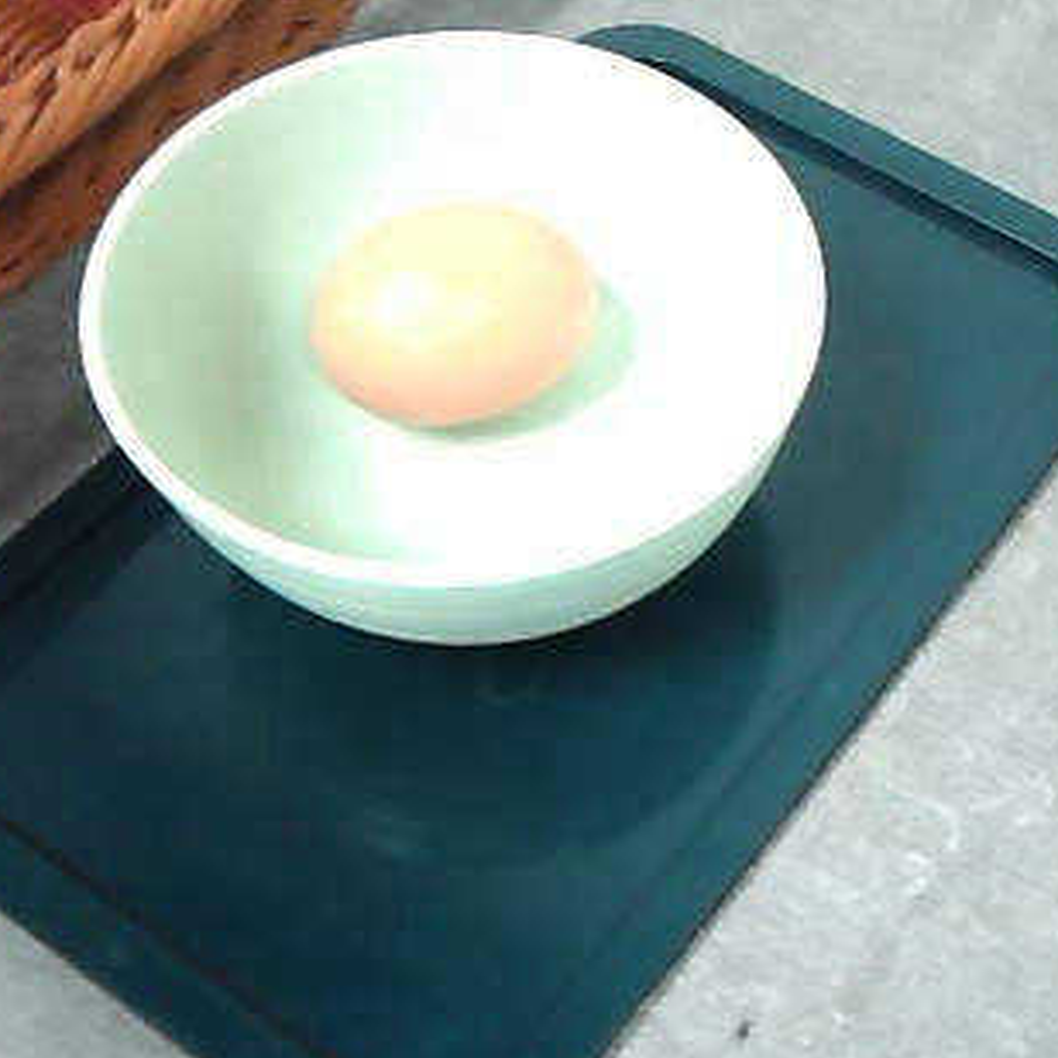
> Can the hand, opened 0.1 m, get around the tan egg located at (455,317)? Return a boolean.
true
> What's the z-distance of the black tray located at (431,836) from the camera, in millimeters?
298
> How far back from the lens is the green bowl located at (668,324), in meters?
0.324
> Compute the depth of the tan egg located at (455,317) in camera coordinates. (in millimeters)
307
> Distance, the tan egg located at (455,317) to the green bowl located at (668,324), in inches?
1.8
